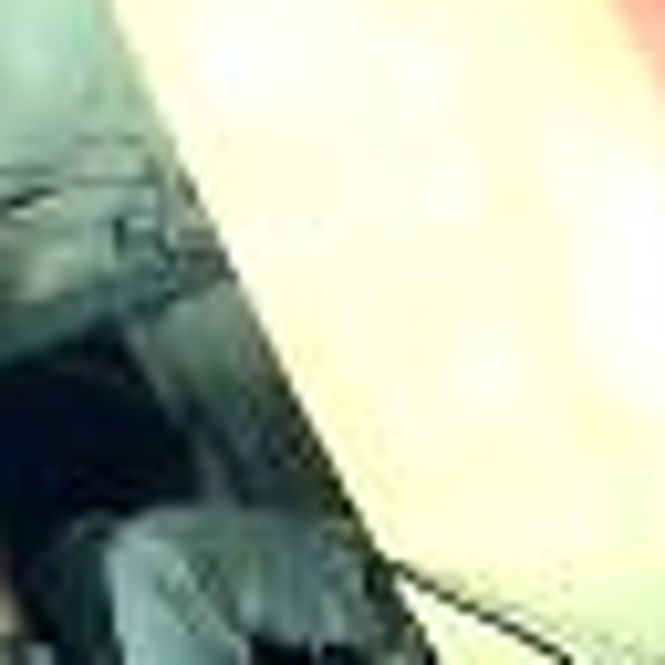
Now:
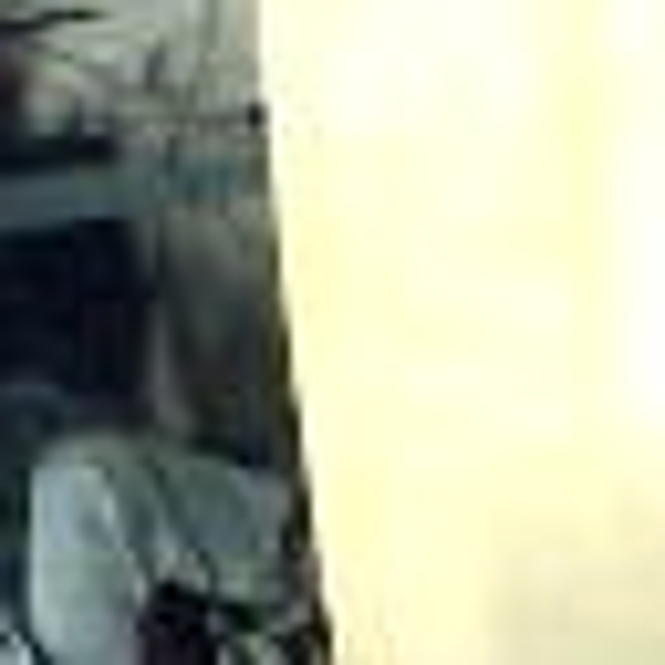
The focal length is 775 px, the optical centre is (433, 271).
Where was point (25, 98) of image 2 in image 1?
[18, 294]
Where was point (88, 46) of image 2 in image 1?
[61, 245]
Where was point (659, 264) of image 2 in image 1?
out of view
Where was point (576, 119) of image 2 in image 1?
out of view
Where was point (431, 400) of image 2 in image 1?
[257, 69]
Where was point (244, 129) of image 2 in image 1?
[209, 240]
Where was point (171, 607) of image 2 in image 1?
out of view
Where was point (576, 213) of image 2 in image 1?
out of view
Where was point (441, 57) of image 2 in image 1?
out of view
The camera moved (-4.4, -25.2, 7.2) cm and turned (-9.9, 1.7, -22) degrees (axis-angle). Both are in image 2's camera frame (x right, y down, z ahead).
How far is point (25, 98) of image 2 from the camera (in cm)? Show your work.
In image 1: (18, 294)
Lens distortion: too large to triangulate
Estimated depth: about 225.7 cm
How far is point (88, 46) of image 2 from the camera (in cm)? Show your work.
In image 1: (61, 245)
Lens distortion: too large to triangulate
Estimated depth: about 198.1 cm
